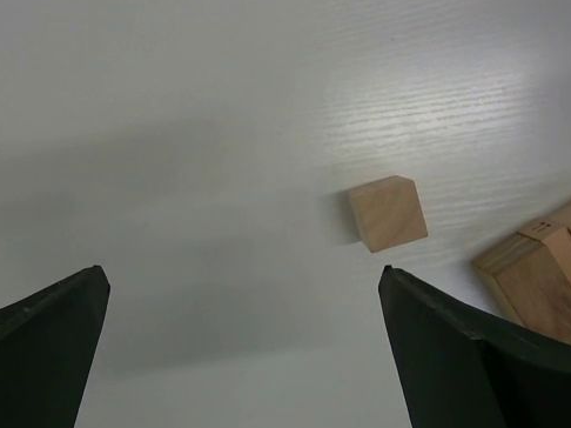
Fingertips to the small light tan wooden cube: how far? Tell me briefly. I'd put it at 10.4 centimetres.
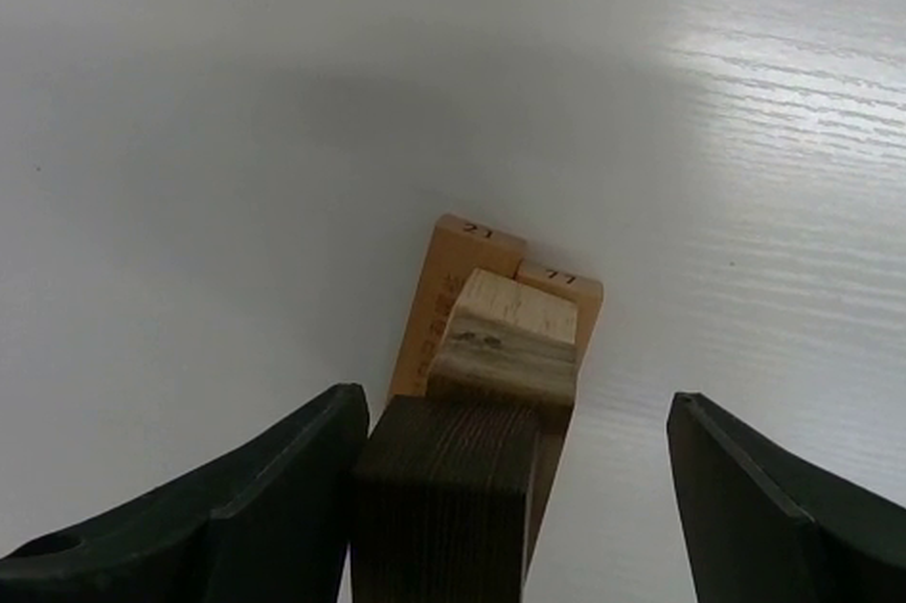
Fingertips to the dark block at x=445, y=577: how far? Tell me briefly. I'd put it at 3.6 centimetres.
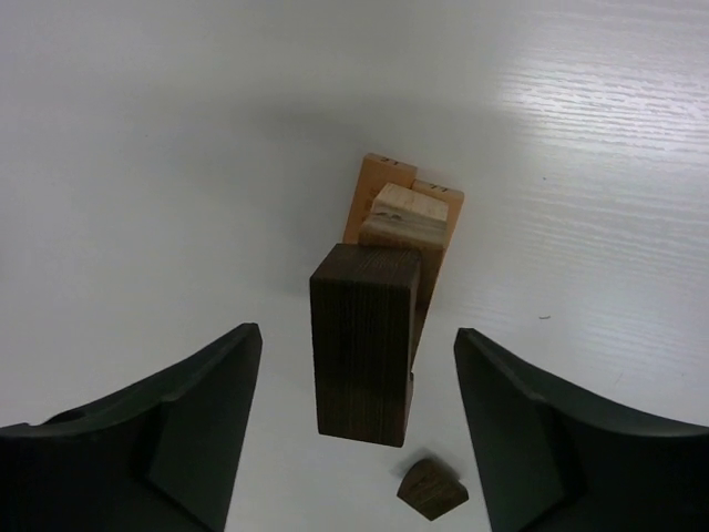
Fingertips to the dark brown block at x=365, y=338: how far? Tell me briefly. I'd put it at 2.1 centimetres.
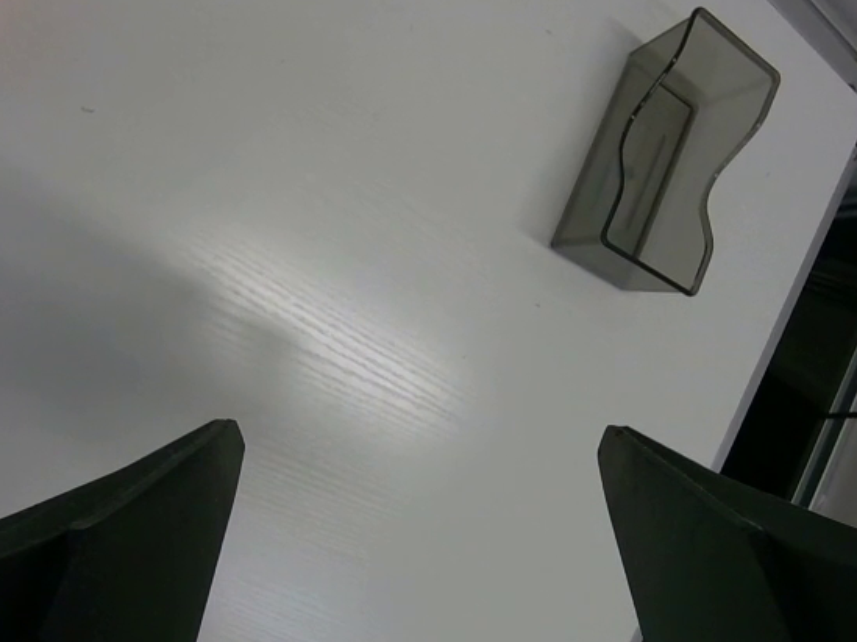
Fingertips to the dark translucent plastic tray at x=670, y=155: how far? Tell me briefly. I'd put it at 38.7 centimetres.
